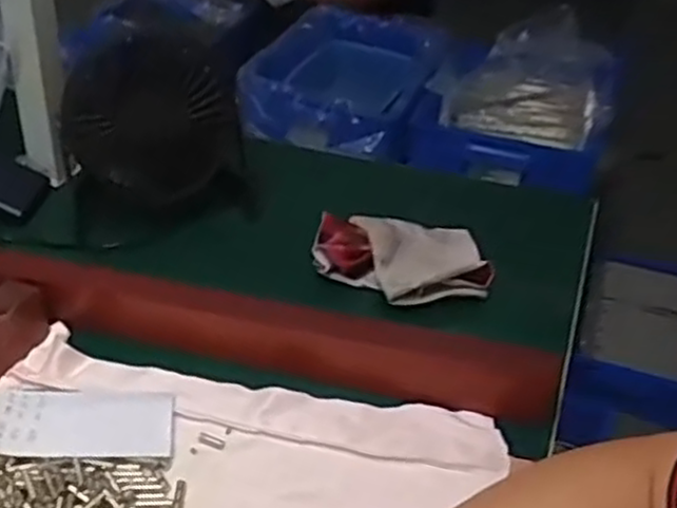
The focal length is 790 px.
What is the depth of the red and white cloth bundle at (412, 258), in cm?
56.2
